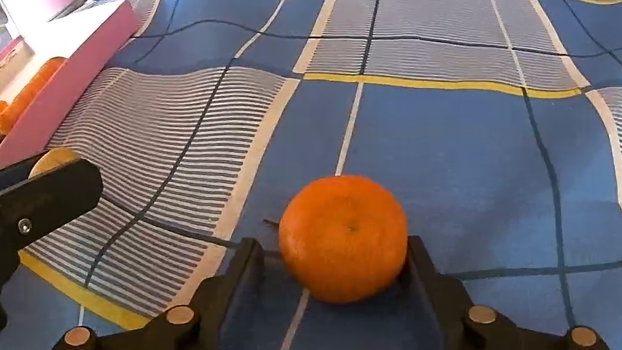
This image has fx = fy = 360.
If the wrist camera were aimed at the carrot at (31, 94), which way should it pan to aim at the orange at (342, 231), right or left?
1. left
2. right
2
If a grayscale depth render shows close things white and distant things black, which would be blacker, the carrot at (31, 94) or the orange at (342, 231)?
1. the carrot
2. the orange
1
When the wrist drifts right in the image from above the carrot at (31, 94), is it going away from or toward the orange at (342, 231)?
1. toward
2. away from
1
